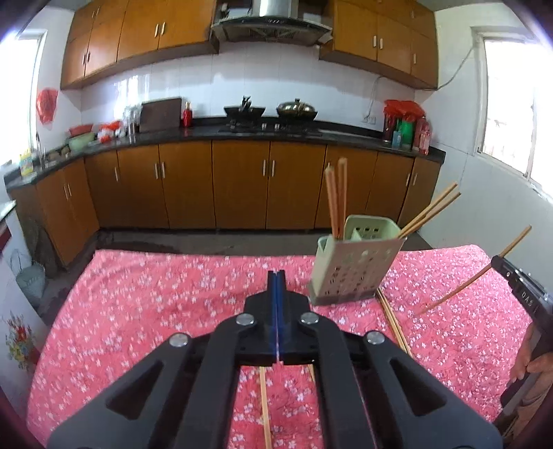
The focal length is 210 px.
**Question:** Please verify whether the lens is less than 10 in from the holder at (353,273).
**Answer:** no

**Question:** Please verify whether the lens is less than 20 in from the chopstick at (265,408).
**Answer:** yes

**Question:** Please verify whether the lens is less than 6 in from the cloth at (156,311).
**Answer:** no

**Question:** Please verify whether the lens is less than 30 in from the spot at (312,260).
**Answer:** yes

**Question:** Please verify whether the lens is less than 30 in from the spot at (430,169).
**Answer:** no

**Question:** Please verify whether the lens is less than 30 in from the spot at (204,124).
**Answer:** no

